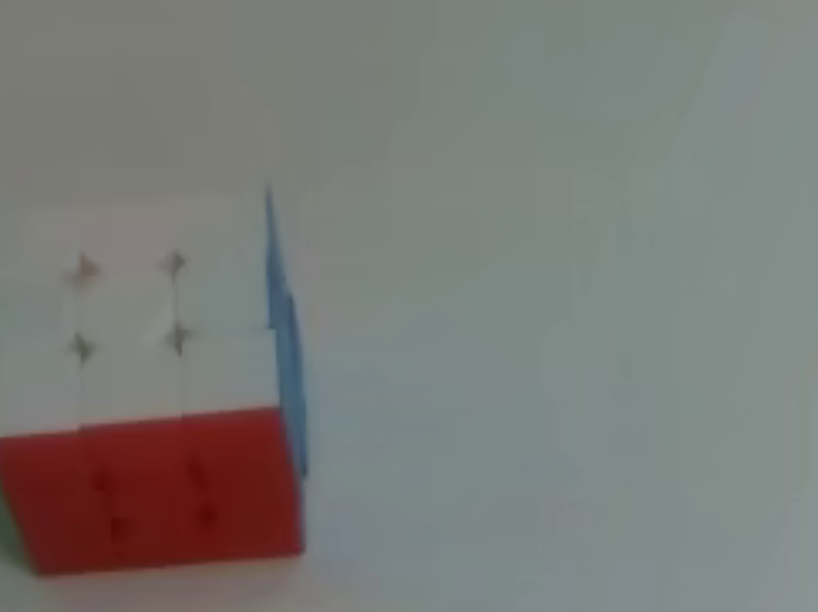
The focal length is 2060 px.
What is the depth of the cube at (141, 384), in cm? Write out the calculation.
Physical size ≈ 7.0 cm
Endpoints: (129, 208), (154, 567)
Size in pixels = sqrt((154 - 129)^2 + (567 - 208)^2) = 360 px
Distance from the camera = focal length * physical size / size in pixels = 2060 * 7.0 / 360 = 40.1 cm
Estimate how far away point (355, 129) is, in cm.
46.9
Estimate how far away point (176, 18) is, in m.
0.491
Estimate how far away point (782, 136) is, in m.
0.466
